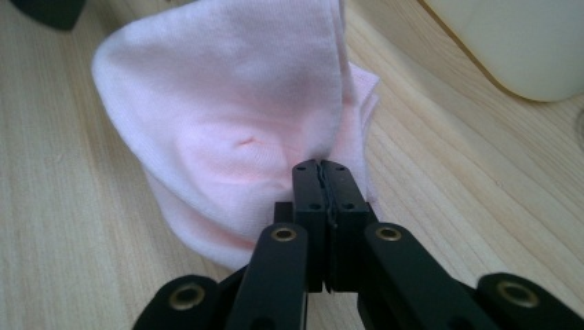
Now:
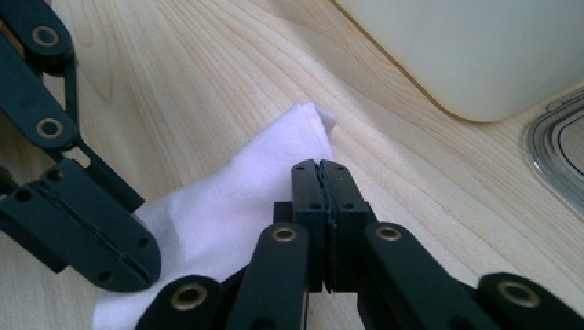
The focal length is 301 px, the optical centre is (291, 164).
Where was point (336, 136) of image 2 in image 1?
[389, 101]
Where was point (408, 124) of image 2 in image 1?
[462, 96]
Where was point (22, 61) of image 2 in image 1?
moved
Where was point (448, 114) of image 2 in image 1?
[502, 91]
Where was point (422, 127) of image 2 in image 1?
[475, 101]
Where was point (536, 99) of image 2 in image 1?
out of view
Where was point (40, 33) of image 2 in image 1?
moved
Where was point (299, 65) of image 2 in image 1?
[352, 27]
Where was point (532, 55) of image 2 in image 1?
out of view
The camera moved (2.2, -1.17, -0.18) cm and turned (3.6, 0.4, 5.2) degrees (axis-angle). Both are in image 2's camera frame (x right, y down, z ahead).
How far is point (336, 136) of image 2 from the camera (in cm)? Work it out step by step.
Same point in image 1: (389, 101)
Lens distortion: small
Corrected for the turn = (389, 101) rotated by (-3.6, -0.4, -5.2) degrees = (380, 112)
Shift in x = 380 - 336 = 44 px
Pixels from centre = 380 - 291 = 89 px
Depth = (focal length * move right - pixels from centre * move ahead) / shift = (301 * 2.2 - 89 * (-0.18)) / 44 = (662.2 - (-16.02)) / 44 = 678.22 / 44 = 15.4 cm
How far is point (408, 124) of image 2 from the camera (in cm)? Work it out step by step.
Same point in image 1: (462, 96)
Lens distortion: small
Corrected for the turn = (462, 96) rotated by (-3.6, -0.4, -5.2) degrees = (451, 101)
Shift in x = 451 - 408 = 43 px
Pixels from centre = 451 - 291 = 160 px
Depth = (focal length * move right - pixels from centre * move ahead) / shift = (301 * 2.2 - 160 * (-0.18)) / 43 = (662.2 - (-28.8)) / 43 = 691 / 43 = 16.1 cm
